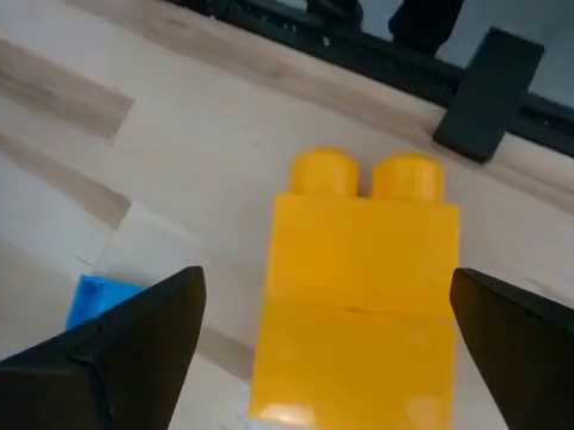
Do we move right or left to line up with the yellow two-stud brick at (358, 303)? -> Right.
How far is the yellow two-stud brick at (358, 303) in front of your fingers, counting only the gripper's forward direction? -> About 19 mm.
